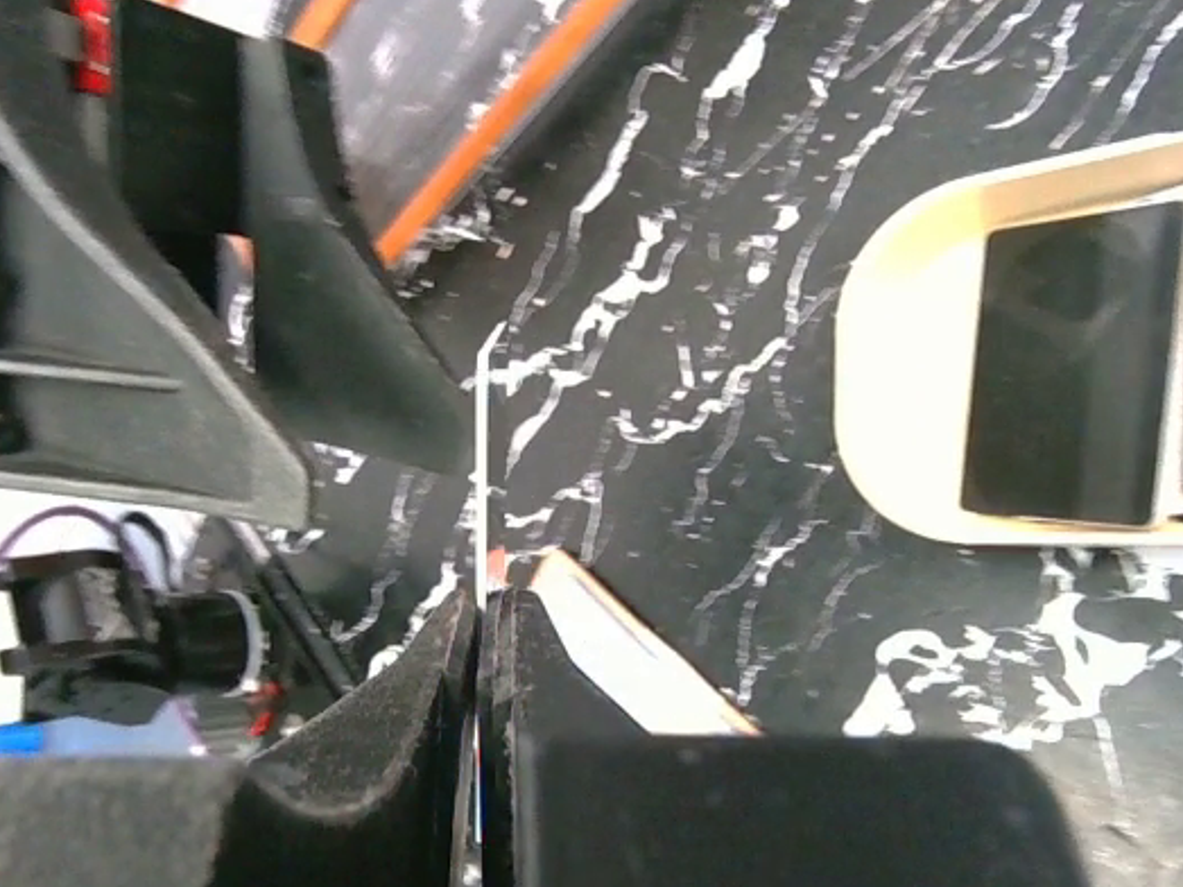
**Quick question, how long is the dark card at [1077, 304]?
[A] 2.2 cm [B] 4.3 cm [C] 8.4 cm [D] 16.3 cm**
[C]

